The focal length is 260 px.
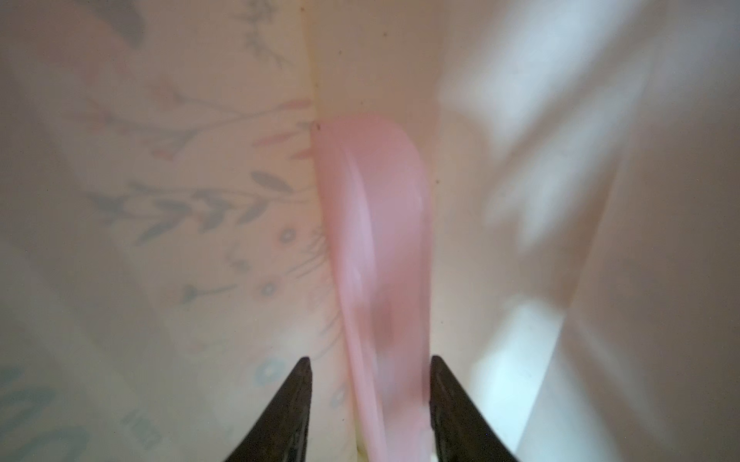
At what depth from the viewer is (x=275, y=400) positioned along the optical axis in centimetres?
7.2

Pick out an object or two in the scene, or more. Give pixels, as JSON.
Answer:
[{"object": "flat pink rounded pencil case", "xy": [375, 240]}]

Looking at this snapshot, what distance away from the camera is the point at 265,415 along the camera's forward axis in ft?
0.222

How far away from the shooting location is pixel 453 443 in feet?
0.234

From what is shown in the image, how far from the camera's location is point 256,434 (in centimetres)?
6.2

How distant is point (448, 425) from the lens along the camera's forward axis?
74 mm

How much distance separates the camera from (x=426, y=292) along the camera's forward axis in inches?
5.48

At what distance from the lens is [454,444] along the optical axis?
70 mm

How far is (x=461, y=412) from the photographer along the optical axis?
6.8 cm
